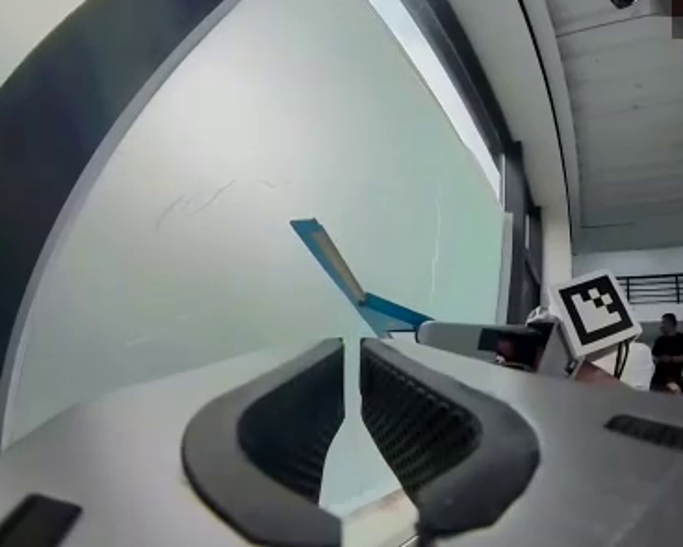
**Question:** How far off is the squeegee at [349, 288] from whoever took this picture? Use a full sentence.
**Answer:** Along the camera's viewing axis, the squeegee at [349, 288] is 0.259 m out.

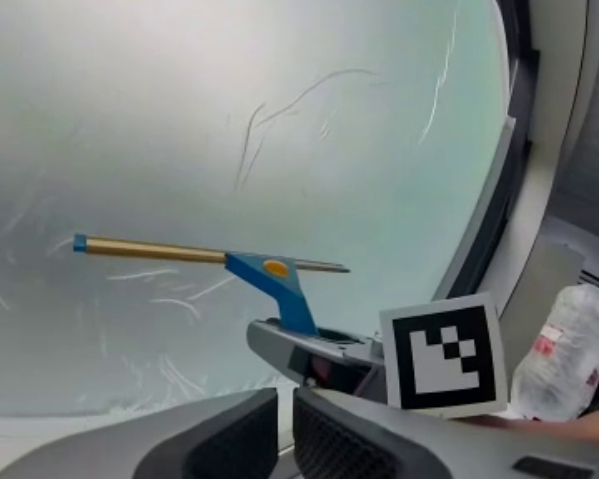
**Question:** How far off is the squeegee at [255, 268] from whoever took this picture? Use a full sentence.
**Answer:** Along the camera's viewing axis, the squeegee at [255, 268] is 0.233 m out.

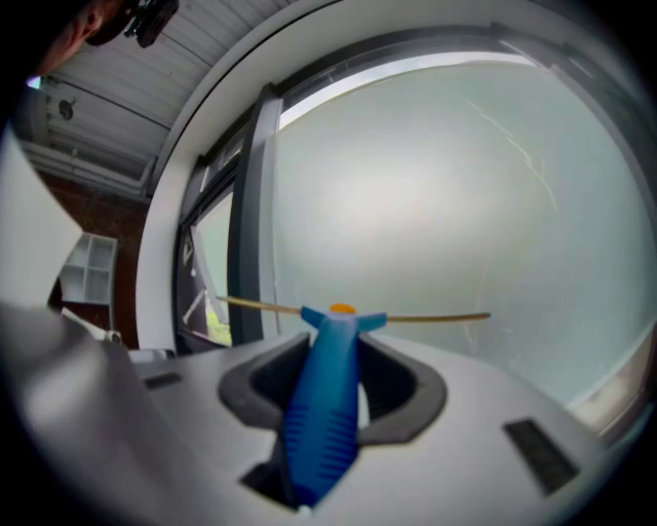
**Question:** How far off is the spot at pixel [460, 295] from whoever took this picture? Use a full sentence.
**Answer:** Along the camera's viewing axis, the spot at pixel [460, 295] is 0.248 m out.

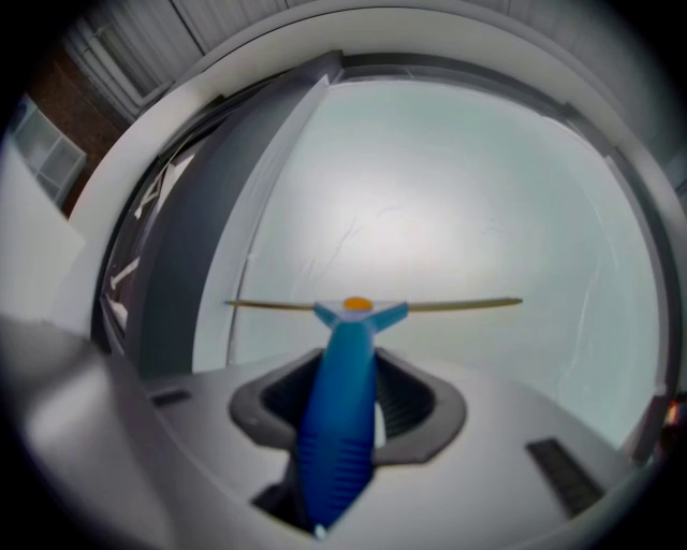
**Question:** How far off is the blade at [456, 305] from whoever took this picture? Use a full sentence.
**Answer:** Along the camera's viewing axis, the blade at [456, 305] is 0.152 m out.

